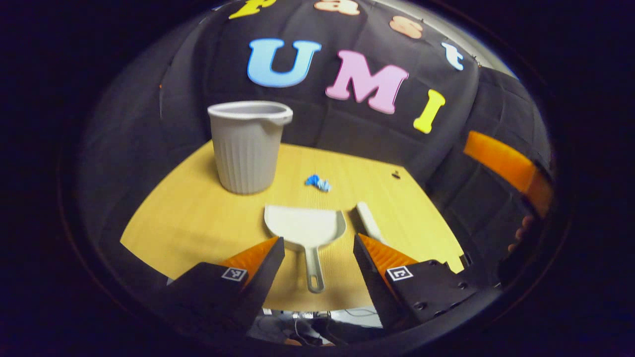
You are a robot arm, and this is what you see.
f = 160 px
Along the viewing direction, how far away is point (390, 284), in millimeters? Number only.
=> 63
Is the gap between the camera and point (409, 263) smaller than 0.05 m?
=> no
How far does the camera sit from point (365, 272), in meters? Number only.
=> 0.103
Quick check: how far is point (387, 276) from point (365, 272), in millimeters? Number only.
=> 38
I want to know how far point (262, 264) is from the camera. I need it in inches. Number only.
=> 3.8
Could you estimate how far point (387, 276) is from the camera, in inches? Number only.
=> 2.8
